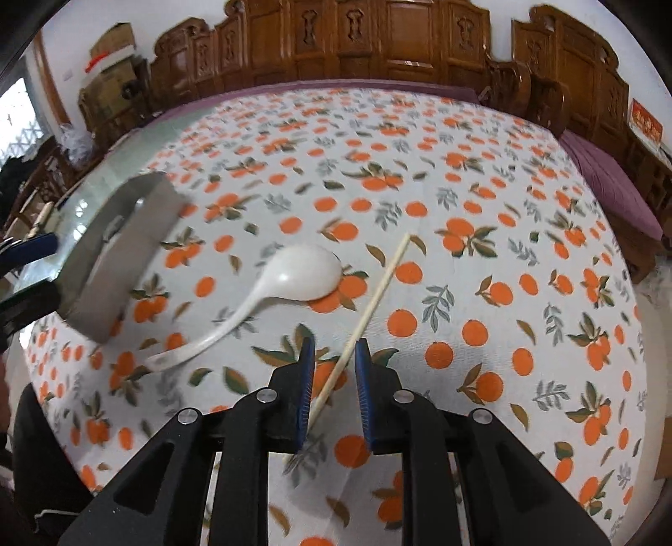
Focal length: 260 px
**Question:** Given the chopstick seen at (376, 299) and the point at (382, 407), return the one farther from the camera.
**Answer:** The chopstick seen at (376, 299)

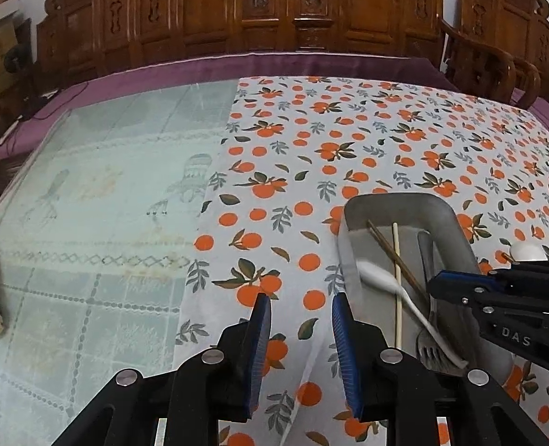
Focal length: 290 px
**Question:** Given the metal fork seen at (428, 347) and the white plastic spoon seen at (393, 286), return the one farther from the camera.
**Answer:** The white plastic spoon

